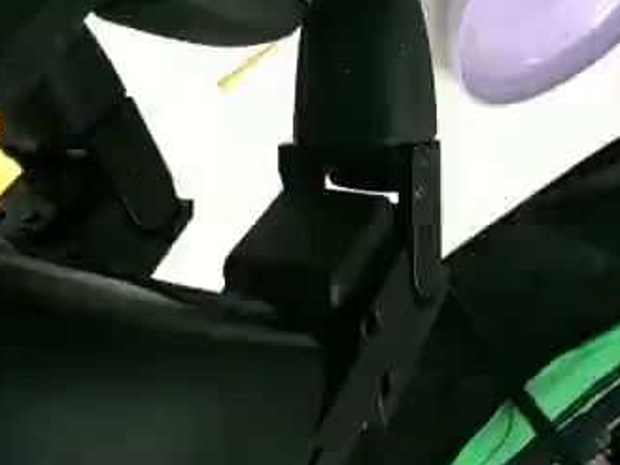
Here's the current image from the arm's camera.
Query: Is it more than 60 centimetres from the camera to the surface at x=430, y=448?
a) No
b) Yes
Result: b)
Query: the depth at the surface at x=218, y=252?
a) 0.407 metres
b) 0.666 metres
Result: a)
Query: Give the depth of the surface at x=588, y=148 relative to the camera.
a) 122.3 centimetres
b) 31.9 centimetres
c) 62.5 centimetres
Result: c)
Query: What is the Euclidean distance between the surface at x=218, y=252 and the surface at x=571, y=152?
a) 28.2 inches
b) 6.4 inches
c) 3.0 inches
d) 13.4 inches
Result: d)
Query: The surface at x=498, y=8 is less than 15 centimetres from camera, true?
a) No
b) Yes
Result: a)
